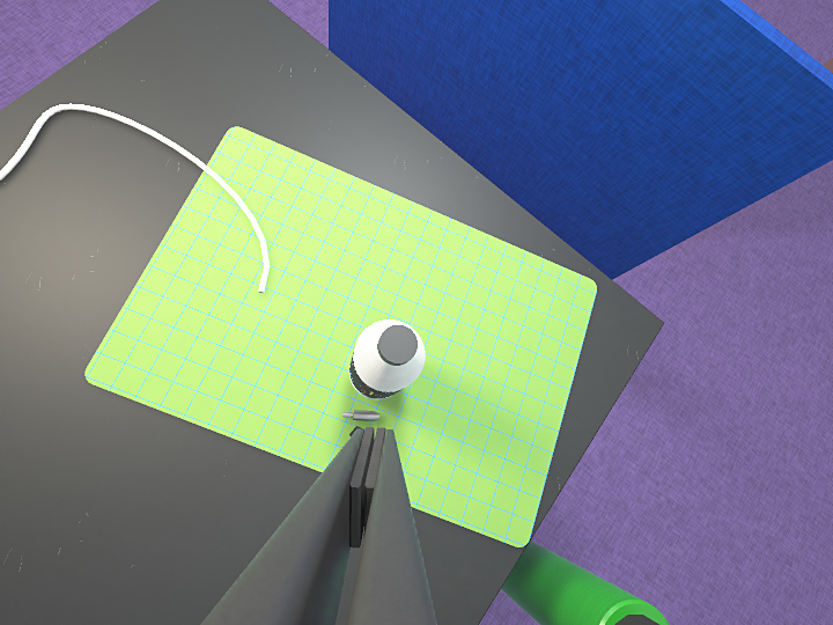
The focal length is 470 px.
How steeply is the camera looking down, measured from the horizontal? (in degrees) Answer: 73 deg.
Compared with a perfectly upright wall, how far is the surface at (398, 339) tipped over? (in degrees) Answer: 90 deg.
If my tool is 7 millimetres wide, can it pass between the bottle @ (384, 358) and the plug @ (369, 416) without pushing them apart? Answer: Yes.
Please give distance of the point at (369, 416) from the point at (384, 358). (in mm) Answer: 160 millimetres.
